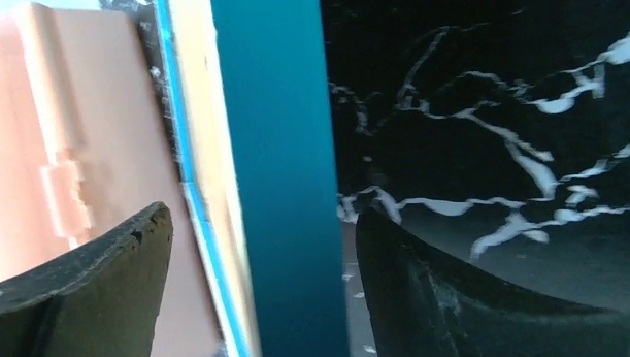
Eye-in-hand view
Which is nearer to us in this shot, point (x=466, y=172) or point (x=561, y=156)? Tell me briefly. Going with point (x=561, y=156).
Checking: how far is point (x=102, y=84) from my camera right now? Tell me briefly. About 447 mm from the camera.
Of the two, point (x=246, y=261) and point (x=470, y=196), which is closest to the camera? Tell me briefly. Going with point (x=246, y=261).
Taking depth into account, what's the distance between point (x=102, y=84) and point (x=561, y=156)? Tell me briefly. 435 mm or so.
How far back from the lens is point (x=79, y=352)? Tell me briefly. 75 mm.
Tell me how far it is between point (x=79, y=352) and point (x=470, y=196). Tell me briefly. Roughly 145 mm.
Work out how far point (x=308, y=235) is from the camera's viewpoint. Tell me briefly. Somewhere near 85 mm.
